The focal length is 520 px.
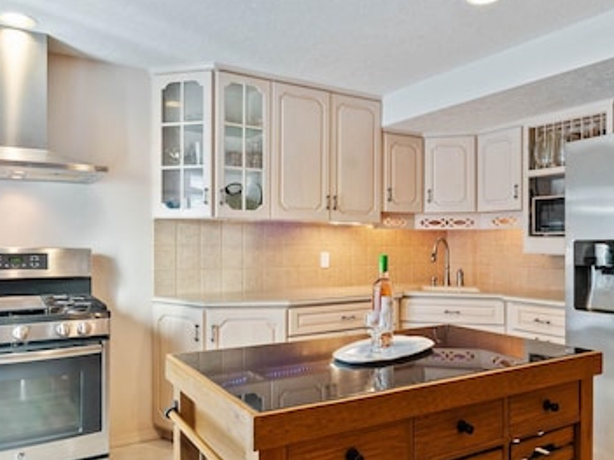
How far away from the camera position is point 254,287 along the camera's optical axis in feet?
12.1

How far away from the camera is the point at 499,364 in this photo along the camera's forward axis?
1569 millimetres

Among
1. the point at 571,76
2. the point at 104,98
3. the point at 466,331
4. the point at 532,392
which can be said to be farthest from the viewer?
the point at 104,98

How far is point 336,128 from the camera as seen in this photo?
3.72m

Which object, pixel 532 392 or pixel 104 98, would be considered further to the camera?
pixel 104 98

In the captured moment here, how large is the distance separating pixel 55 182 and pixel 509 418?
2.73m

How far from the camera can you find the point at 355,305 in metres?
3.43

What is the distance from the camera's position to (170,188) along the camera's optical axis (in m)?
3.34

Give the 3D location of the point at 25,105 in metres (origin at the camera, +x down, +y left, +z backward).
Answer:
(-0.65, 1.49, -2.81)

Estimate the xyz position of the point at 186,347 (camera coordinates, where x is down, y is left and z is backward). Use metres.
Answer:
(0.71, 0.73, -3.15)

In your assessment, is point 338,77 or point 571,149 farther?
point 338,77

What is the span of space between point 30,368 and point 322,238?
2211 mm

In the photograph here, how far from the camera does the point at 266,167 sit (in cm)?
345

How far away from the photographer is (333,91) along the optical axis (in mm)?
3694

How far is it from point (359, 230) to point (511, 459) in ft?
9.04

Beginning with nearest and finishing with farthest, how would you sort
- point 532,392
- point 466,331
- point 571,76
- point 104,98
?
point 532,392, point 466,331, point 571,76, point 104,98

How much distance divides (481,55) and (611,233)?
3.97ft

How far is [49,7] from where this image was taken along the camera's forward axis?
8.20 feet

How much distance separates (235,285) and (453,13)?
2158 millimetres

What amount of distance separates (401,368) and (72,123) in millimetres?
2558

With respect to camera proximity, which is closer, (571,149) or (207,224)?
(571,149)

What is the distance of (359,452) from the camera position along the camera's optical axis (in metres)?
1.27

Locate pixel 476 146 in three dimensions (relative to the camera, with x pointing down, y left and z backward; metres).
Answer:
(-0.62, -1.27, -3.93)
